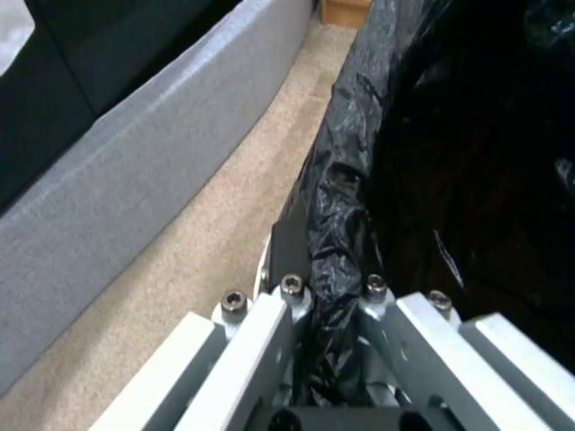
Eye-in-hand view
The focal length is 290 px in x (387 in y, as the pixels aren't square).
Q1. Tell me how far into the scene the spot at pixel (445, 23) sits, measured from the camera.
A1. 0.150 meters.

Q2. I need to know: is the black bag at (348, 179) over 0.05 meters from the camera? Answer yes or no.
A2. Yes.

Q3. Which object, the spot at pixel (64, 389) or the spot at pixel (468, 199), has more distance to the camera?
A3. The spot at pixel (64, 389).

Q4. Say which is more distant from the camera: the spot at pixel (291, 76) or the spot at pixel (102, 120).
A4. The spot at pixel (291, 76).

Q5. Are the camera and the spot at pixel (15, 327) more than 0.6 meters apart? Answer yes or no.
A5. No.

Q6. If you stretched a string from the spot at pixel (64, 389) straight to the black bag at (348, 179), how long would it be?
A6. 0.505 meters.

Q7. How far apart are the spot at pixel (102, 120) and the spot at pixel (468, 199) in real space, point to point?
A7. 0.464 meters.

Q8. How far would I have to move to get from the spot at pixel (445, 23) to the spot at pixel (208, 78) in a straight line?
A8. 0.442 meters.

